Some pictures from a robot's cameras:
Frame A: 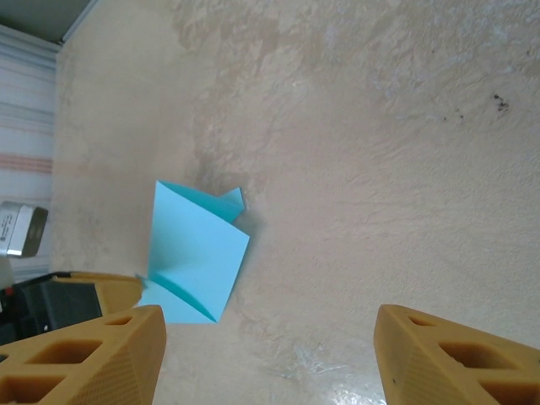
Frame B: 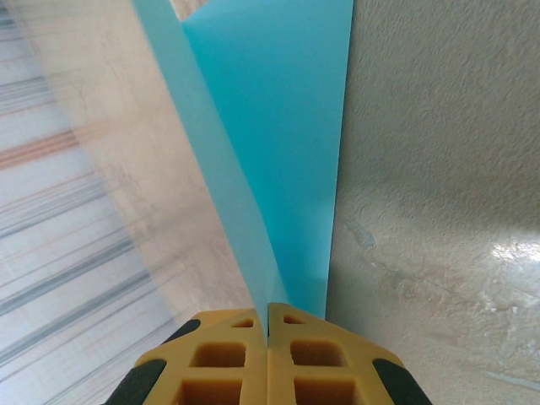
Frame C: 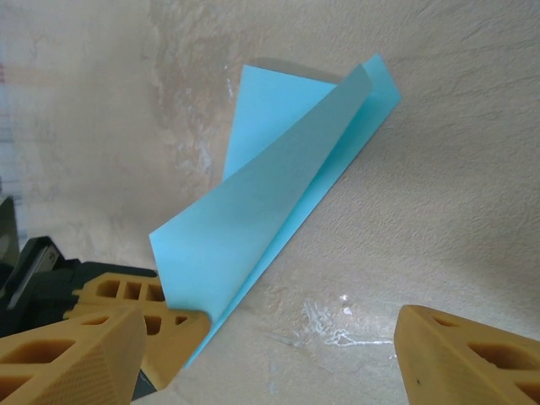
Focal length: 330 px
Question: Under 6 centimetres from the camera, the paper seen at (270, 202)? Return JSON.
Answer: {"value": false}

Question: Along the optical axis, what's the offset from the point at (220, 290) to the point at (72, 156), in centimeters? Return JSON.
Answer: {"value_cm": 19.9}

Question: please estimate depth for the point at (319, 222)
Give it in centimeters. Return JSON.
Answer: {"value_cm": 14.4}

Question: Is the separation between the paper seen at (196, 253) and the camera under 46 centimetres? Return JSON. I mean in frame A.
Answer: {"value": true}

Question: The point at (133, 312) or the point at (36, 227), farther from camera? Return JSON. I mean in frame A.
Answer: {"value": "point at (36, 227)"}

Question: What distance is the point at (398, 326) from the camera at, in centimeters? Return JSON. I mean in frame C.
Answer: {"value_cm": 9.3}

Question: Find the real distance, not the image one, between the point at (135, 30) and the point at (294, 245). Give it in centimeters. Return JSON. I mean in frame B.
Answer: {"value_cm": 16.0}

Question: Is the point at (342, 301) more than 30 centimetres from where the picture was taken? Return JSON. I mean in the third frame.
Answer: {"value": false}

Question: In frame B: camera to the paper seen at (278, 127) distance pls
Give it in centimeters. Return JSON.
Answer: {"value_cm": 13.4}

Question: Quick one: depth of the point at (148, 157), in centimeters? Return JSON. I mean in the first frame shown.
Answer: {"value_cm": 39.7}

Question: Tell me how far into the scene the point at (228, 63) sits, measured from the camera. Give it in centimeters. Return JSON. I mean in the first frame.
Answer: {"value_cm": 30.5}

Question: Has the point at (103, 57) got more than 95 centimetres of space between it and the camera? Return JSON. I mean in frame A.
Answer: {"value": false}

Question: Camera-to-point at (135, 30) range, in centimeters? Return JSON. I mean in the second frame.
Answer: {"value_cm": 19.9}

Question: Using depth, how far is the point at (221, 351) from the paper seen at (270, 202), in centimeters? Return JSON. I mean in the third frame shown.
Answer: {"value_cm": 12.9}

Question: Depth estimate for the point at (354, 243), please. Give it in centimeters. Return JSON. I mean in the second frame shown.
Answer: {"value_cm": 13.1}

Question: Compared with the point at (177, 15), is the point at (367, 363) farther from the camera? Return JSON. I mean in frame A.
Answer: {"value": false}

